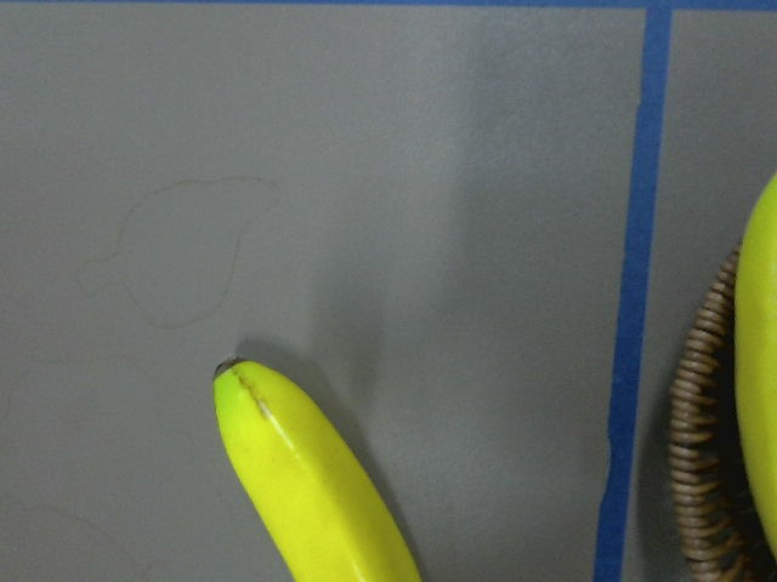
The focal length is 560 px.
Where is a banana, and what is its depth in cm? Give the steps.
Pixel: (328, 520)
Endpoints: (256, 508), (353, 454)
Size in the image = sqrt((353 - 256)^2 + (508 - 454)^2) = 111 px
Real size: about 4.0 cm
Depth = focal length * real size / size in the image = 560 * 4.0 / 111 = 20.2 cm
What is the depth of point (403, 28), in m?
0.247
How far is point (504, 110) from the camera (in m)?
0.236
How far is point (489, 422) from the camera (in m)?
0.228
